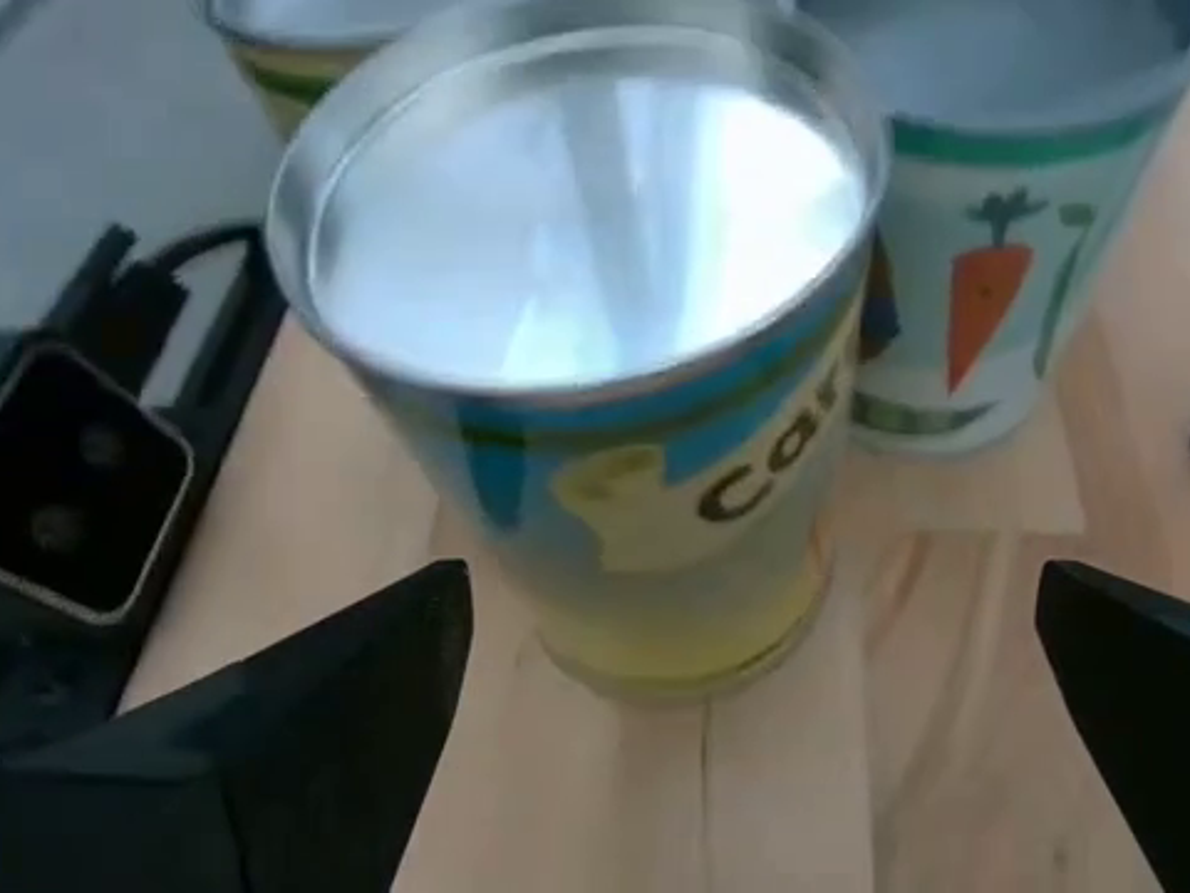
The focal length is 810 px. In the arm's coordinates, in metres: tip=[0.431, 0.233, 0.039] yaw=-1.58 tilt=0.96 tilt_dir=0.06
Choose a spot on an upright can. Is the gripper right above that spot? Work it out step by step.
Upright can: pixel (586, 323)
Where the gripper would land: (768, 587)
Error right in the image ≈ -0.016 m
Error up in the image ≈ 0.010 m
Image right, in the arm's axes = (cos(yaw), sin(yaw)) = (cos(-1.58), sin(-1.58)) = (-0.009, -1.000)
Image up, in the arm's axes = (-sin(yaw), cos(yaw)) = (1.000, -0.009)
Move = error right × image right + error up × image up = -0.016 × (-0.009, -1.000) + 0.010 × (1.000, -0.009) = (0.010, 0.016) m
New position = tip + move = (0.431, 0.233) + (0.010, 0.016) = (0.441, 0.249) m
Length of the move = √(0.010² + 0.016²) = 0.019 m
Lined up (within 0.02 m)? 0.019 < 0.02, so yes
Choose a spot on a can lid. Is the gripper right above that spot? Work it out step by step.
Can lid: pixel (586, 212)
Where the gripper would land: (768, 587)
Error right in the image ≈ -0.018 m
Error up in the image ≈ 0.027 m
Image right, in the arm's axes = (cos(yaw), sin(yaw)) = (cos(-1.58), sin(-1.58)) = (-0.009, -1.000)
Image up, in the arm's axes = (-sin(yaw), cos(yaw)) = (1.000, -0.009)
Move = error right × image right + error up × image up = -0.018 × (-0.009, -1.000) + 0.027 × (1.000, -0.009) = (0.027, 0.018) m
New position = tip + move = (0.431, 0.233) + (0.027, 0.018) = (0.458, 0.251) m
Length of the move = √(0.027² + 0.018²) = 0.032 m
Lined up (within 0.02 m)? 0.032 ≥ 0.02, so no
